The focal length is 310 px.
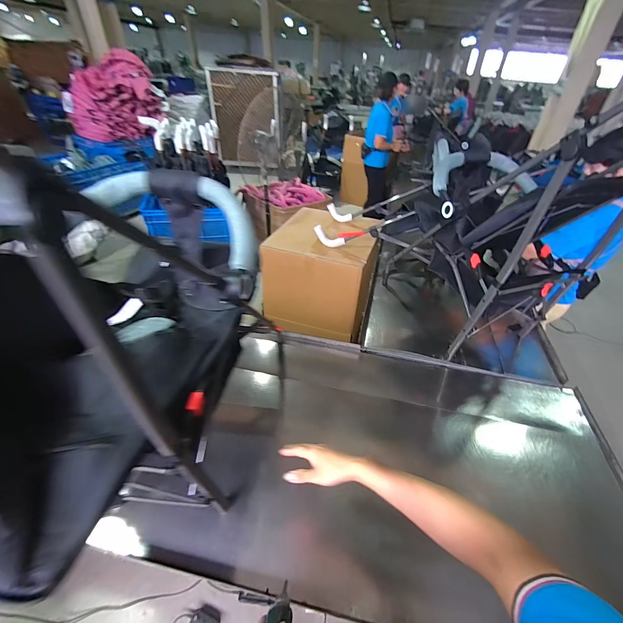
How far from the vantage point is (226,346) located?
0.698 m

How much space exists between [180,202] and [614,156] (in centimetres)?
150.6

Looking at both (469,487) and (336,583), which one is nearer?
(336,583)

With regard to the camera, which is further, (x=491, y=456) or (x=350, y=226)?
(x=350, y=226)

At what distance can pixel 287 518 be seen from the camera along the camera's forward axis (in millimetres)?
779

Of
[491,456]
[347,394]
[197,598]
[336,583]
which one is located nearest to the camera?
[336,583]

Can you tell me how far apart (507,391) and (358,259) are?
3.094ft

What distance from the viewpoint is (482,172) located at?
1365mm

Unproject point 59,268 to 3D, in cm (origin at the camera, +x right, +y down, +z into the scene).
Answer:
(-20.1, -3.3, 26.6)

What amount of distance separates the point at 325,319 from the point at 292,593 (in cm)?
134.4

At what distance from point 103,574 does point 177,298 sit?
1166mm

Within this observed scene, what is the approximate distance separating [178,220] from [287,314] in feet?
4.006

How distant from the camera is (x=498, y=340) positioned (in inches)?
48.92

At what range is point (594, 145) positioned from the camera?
3.700 ft

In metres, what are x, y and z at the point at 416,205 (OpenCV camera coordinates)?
(0.421, -0.417, 1.221)

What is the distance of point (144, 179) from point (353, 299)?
46.87 inches

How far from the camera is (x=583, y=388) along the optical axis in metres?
2.014

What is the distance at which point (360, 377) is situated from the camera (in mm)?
1167

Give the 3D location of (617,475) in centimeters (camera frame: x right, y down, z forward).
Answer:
(84.4, 45.1, 77.3)

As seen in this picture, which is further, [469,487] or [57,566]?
[469,487]

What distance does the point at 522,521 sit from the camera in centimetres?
75.2

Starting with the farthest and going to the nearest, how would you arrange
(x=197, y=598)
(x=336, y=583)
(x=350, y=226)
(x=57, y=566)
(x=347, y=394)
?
(x=350, y=226) > (x=197, y=598) > (x=347, y=394) > (x=336, y=583) > (x=57, y=566)

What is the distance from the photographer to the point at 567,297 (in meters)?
1.379
